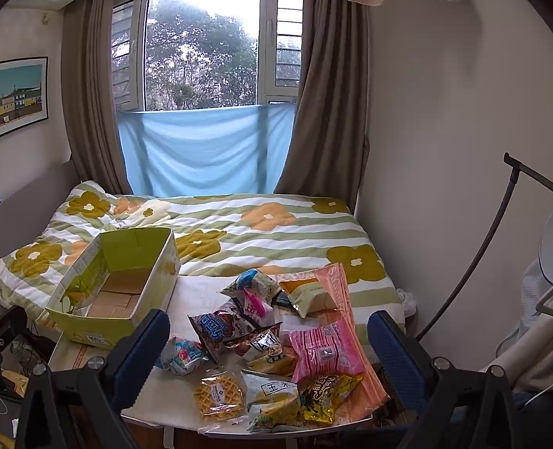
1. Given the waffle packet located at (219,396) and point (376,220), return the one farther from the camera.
Between the waffle packet located at (219,396) and point (376,220), the greater distance from the camera belongs to point (376,220).
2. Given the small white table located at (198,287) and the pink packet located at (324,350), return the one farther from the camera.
Between the small white table located at (198,287) and the pink packet located at (324,350), the greater distance from the camera belongs to the small white table.
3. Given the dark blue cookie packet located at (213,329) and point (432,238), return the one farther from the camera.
Between the dark blue cookie packet located at (213,329) and point (432,238), the greater distance from the camera belongs to point (432,238).
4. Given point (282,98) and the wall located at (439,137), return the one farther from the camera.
Between point (282,98) and the wall located at (439,137), the greater distance from the camera belongs to point (282,98).
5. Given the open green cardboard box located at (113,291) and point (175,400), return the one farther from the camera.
Between the open green cardboard box located at (113,291) and point (175,400), the greater distance from the camera belongs to the open green cardboard box located at (113,291).
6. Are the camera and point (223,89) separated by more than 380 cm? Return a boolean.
False
